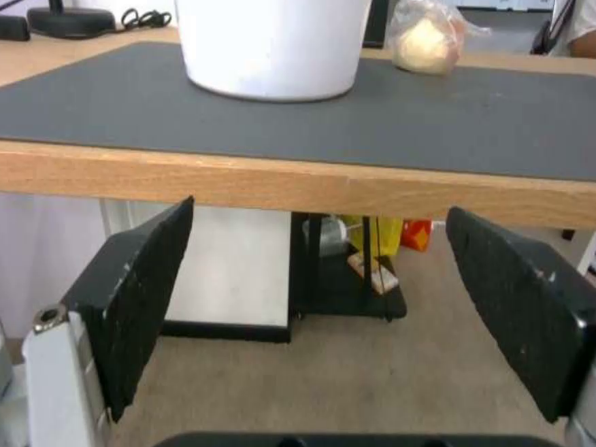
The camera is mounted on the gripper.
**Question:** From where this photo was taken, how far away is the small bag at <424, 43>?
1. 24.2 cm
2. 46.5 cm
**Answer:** 2.

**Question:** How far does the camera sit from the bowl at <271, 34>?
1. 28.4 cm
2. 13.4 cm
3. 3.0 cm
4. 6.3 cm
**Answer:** 1.

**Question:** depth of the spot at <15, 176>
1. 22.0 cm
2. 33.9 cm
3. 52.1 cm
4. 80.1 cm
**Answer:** 1.

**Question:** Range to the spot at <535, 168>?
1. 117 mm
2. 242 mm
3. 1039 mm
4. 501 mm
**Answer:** 2.

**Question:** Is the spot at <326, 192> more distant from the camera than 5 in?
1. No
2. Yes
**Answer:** 2.

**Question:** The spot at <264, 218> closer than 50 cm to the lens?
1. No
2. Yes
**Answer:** 1.

